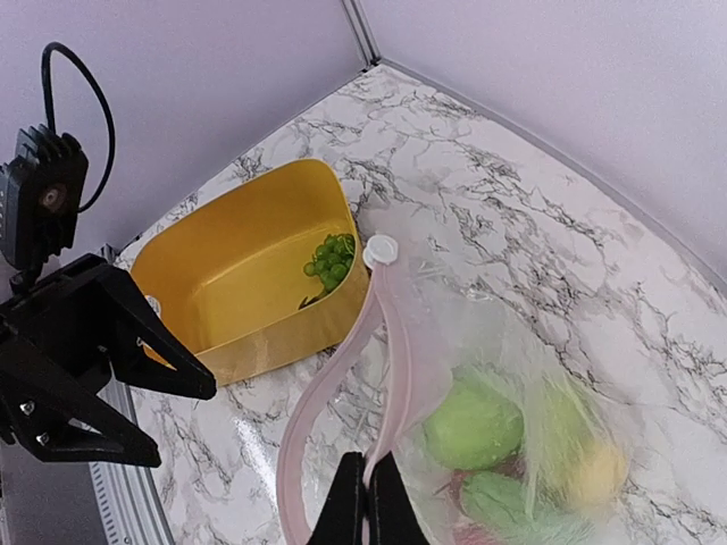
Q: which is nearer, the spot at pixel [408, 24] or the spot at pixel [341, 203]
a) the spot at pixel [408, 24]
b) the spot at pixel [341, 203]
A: b
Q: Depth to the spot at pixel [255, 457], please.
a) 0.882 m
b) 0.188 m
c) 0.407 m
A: c
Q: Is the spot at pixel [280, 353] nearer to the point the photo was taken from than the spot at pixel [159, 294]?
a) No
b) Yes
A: b
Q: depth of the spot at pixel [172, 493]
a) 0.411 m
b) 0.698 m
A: a
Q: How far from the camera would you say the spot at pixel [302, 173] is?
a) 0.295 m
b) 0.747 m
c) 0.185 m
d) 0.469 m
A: d
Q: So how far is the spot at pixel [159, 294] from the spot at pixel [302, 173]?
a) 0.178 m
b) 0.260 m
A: b
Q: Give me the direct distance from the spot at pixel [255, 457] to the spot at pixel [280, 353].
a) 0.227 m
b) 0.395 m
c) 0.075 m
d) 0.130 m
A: d
